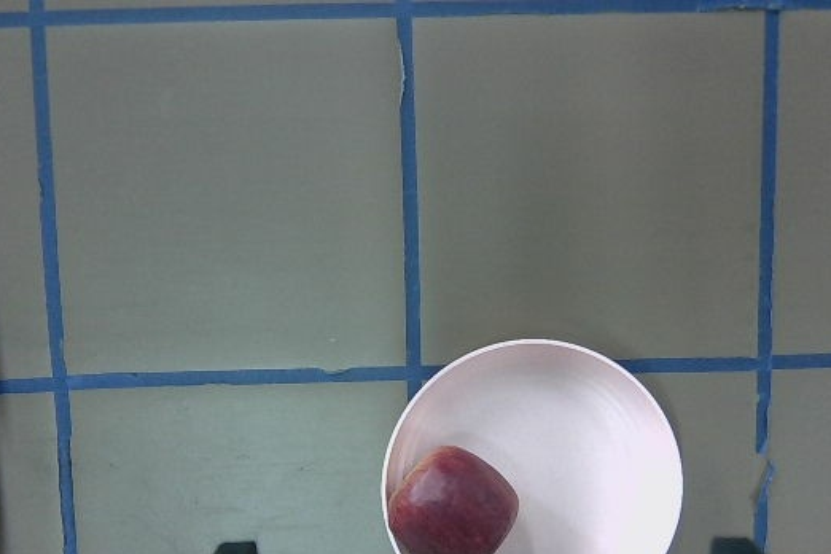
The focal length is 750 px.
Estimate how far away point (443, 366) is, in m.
0.506
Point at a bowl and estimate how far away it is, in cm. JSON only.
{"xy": [548, 409], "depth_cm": 50.4}
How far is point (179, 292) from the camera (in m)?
0.499
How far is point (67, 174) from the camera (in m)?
0.490
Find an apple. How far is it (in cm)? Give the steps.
Pixel: (452, 510)
Edge pixels: (408, 476), (497, 548)
Apparent size = sqrt((497 - 408)^2 + (548 - 476)^2) = 114 px
Physical size: about 6.8 cm
Distance from the camera = focal length * physical size / apparent size = 750 * 6.8 / 114 = 44.7 cm
